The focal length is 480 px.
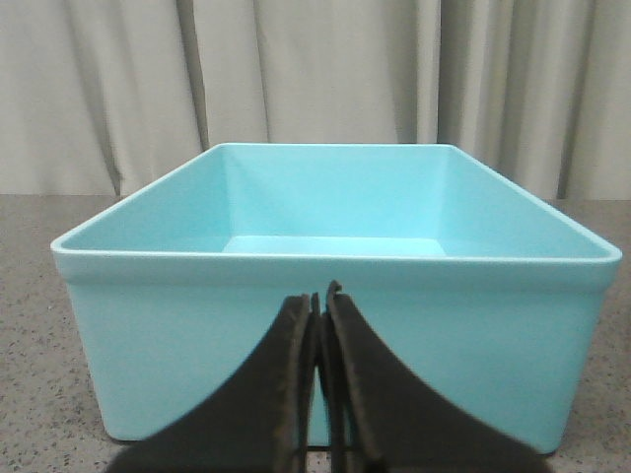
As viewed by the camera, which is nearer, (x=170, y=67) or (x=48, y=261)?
(x=48, y=261)

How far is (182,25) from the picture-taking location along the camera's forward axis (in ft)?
2.079

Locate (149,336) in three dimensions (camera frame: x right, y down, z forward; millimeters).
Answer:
(-72, 53, 210)

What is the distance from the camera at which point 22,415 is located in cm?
25.4

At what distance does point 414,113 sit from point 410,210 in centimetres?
22.4

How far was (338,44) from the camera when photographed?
629 millimetres

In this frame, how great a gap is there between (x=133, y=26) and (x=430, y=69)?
384mm

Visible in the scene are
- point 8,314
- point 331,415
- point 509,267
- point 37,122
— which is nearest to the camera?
point 331,415

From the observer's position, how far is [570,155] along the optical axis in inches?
27.45

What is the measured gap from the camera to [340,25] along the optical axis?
621mm

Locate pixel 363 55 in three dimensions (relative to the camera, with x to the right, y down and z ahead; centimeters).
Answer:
(6.1, -20.6, 62.9)

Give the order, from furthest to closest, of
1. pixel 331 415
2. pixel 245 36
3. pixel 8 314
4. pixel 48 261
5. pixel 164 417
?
pixel 245 36 → pixel 48 261 → pixel 8 314 → pixel 164 417 → pixel 331 415

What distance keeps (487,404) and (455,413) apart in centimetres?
16.8

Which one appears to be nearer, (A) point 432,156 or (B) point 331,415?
(B) point 331,415

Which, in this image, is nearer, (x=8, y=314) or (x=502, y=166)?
(x=8, y=314)

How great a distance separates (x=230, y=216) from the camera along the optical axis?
50.1cm

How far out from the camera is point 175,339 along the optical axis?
0.210 metres

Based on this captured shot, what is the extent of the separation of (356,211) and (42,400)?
32.0 cm

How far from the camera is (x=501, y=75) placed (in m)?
0.673

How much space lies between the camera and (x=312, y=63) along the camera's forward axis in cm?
64.8

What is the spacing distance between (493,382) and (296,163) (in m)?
0.319

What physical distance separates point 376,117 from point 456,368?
486 mm

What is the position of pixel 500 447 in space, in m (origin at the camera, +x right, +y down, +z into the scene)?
(0.023, 0.029, 0.060)
